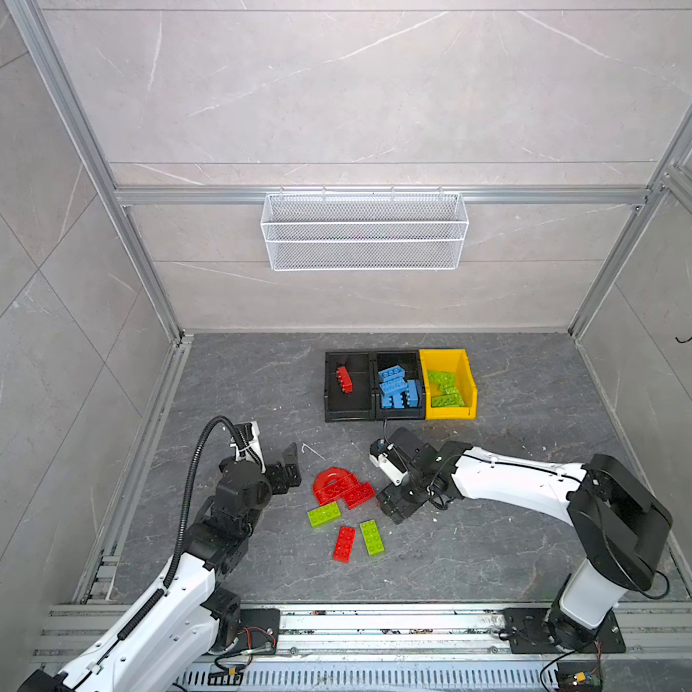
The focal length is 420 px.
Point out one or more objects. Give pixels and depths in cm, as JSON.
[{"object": "red lego", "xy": [345, 542], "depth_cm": 83.7}, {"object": "green lego", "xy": [449, 397], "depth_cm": 105.5}, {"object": "green lego", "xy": [443, 380], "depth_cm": 109.4}, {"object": "yellow plastic bin", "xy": [450, 383], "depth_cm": 110.6}, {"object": "white wire mesh basket", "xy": [293, 239], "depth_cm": 95.6}, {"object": "green lego", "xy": [326, 514], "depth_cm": 87.4}]
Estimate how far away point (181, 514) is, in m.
0.568
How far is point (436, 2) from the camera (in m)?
0.693
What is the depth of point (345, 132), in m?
0.848
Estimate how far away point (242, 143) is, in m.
0.864
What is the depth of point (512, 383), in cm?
111.7
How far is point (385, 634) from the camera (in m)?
0.762
